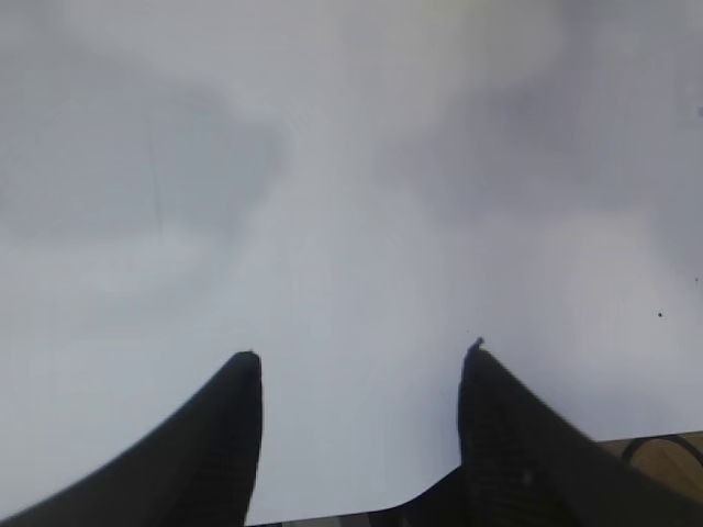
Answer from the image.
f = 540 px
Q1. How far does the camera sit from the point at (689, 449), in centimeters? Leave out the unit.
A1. 32.4

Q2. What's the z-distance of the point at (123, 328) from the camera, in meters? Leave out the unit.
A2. 0.246

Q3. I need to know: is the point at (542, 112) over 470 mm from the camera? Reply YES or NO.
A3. NO

